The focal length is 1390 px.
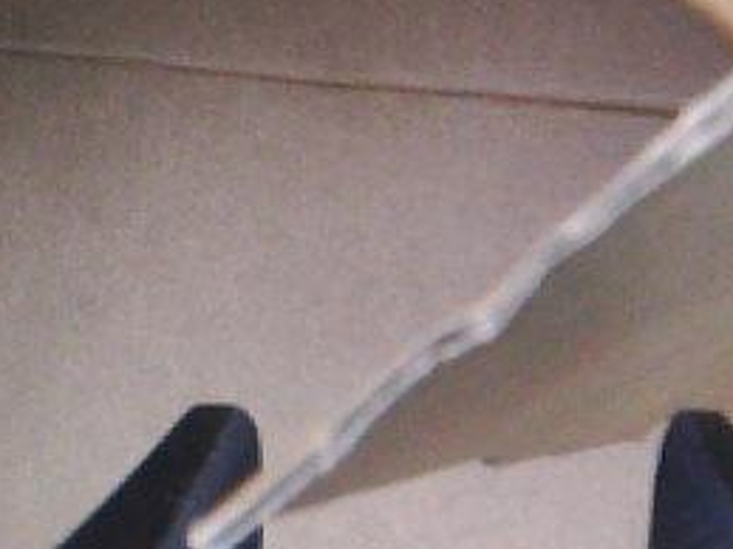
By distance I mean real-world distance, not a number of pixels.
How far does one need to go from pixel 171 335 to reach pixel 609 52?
0.110m

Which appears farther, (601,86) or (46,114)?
(46,114)

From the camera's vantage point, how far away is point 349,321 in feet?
0.913

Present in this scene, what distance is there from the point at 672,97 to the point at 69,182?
0.451 ft

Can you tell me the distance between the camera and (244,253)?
0.291 m

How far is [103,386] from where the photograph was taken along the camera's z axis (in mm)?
305

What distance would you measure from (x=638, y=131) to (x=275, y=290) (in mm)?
81

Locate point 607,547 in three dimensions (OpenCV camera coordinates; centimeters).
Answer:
(4.2, 4.8, 25.0)

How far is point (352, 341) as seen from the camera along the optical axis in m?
0.278

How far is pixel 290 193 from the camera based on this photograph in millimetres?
287

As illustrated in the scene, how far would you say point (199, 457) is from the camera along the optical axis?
108mm

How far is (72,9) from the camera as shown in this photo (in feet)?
1.041

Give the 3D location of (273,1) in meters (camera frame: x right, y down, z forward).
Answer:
(-0.020, -0.058, 0.293)

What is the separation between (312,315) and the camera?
0.927 ft

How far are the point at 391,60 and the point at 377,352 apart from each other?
5.8 centimetres

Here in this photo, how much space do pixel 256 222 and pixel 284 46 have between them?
0.122 feet

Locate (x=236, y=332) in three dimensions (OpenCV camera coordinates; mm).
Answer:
(-27, 12, 290)

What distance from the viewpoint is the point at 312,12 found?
0.288 meters

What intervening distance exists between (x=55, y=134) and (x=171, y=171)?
3.4 cm
